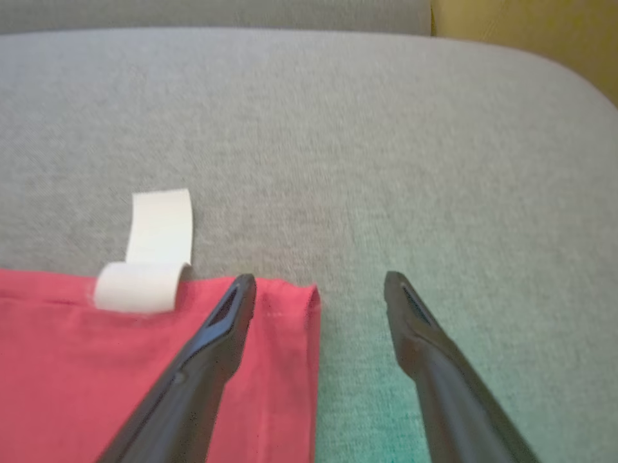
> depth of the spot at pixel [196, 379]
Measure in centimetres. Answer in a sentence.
The camera sees the spot at pixel [196, 379] at a depth of 6.6 centimetres.
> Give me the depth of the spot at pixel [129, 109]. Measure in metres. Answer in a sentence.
The spot at pixel [129, 109] sits 0.175 metres from the camera.
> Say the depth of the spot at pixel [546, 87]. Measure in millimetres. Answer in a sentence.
In camera coordinates, the spot at pixel [546, 87] has a depth of 236 millimetres.
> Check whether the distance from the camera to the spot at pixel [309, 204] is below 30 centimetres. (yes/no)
yes
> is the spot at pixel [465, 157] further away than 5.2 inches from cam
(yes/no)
yes
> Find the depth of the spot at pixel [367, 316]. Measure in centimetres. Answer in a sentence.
Looking through the camera, the spot at pixel [367, 316] is about 12.9 centimetres away.
